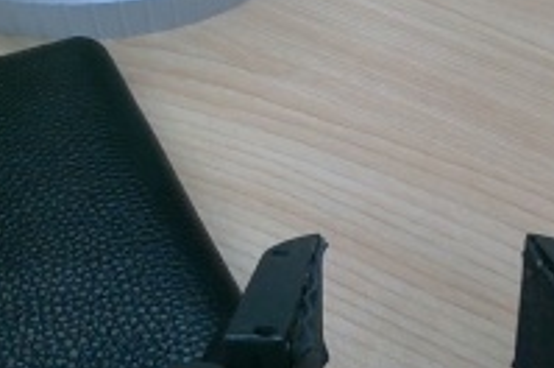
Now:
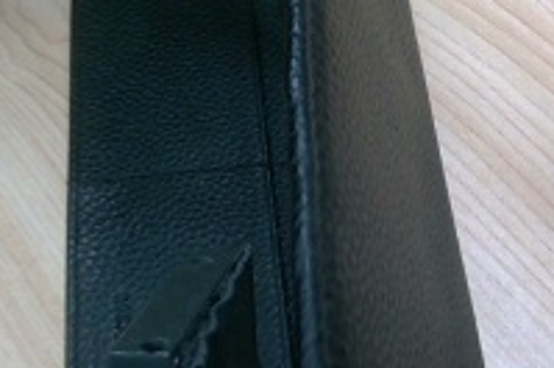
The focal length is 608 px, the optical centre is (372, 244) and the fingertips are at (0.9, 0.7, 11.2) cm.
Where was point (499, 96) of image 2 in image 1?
[306, 176]
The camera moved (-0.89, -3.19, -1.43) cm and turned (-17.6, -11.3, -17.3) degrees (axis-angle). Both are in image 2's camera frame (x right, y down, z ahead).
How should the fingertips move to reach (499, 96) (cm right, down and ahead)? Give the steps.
Match in image 1: (306, 176)
Lens distortion: small
Corrected for the turn = (306, 176) rotated by (17.6, 11.3, 17.3) degrees = (480, -24)
Shift in y = -24 - 96 = -120 px
Pixels from centre = -24 - 244 = -268 px
Depth = (focal length · move down - pixels from centre · move ahead) / shift = (608 · (-3.19) - (-268) · (-1.43)) / (-120) = (-1939.52 - 383.24) / (-120) = -2322.76 / (-120) = 19.4 cm
Right of the camera = (x - centre x) · depth / focal length = (499 - 372) · 19.4 / 608 = 4.1 cm
Down from the camera = (y - centre y) · depth / focal length = (96 - 244) · 19.4 / 608 = -4.7 cm
From the fingertips = (right, down, depth) - fingertips = (4.1, -4.7, 19.4) - (0.9, 0.7, 11.2) = (3.2, -5.4, 8.2) cm
Between the fingers? no
